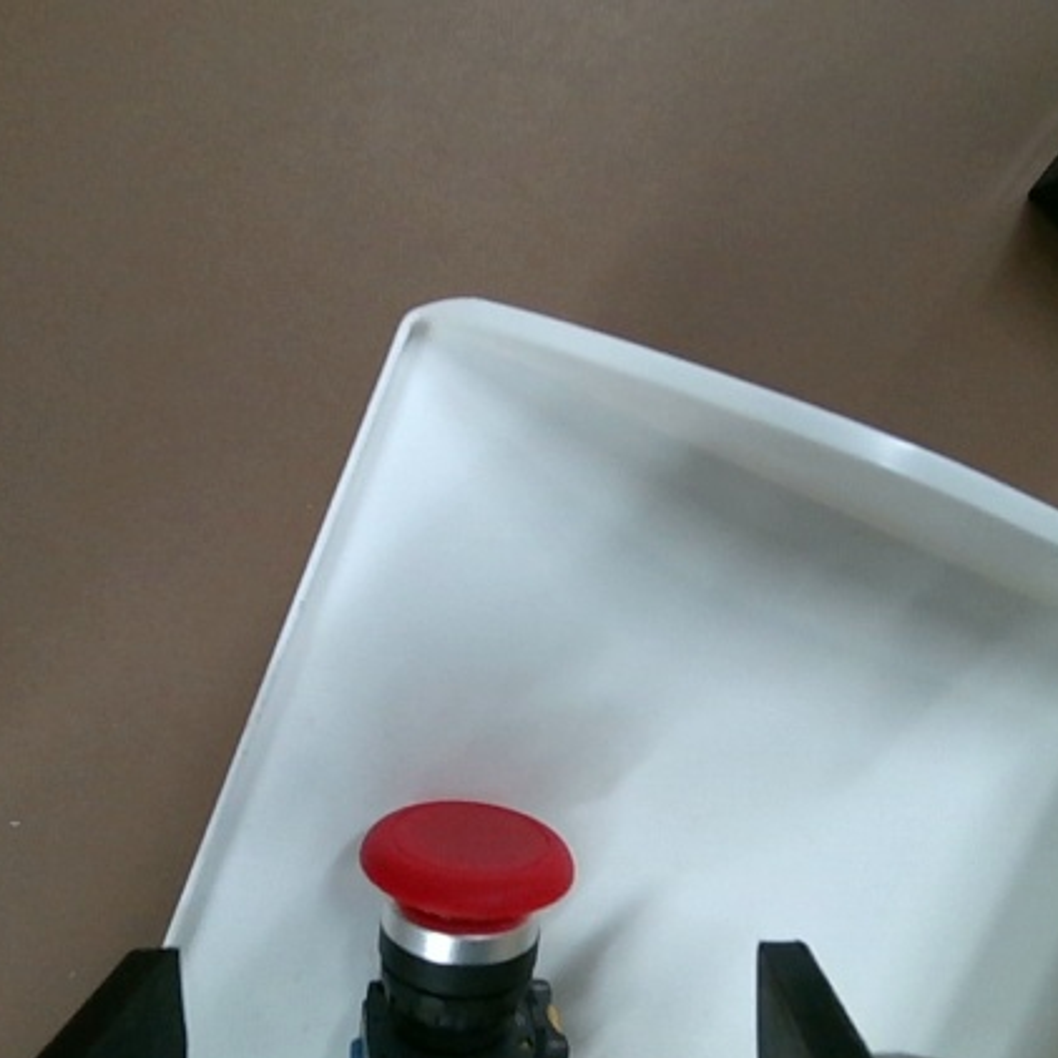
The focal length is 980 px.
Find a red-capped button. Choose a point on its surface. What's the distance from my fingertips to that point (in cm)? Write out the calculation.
Where the fingertips would meet: pixel (469, 961), depth ≈ 16.4 cm
Red-capped button: pixel (468, 865), depth ≈ 16.6 cm
Ahead = object depth − fingertip depth = 16.6 − 16.4 = 0.2 cm
Right of the fingertips ≈ 0.0 cm
Down from the fingertips ≈ -1.6 cm
Total distance = √(ahead² + right² + down²) = √(0.2² + 0.0² + (-1.6)²) = 1.6 cm
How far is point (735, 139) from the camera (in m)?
0.324
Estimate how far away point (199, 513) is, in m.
0.319
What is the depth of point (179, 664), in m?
0.327
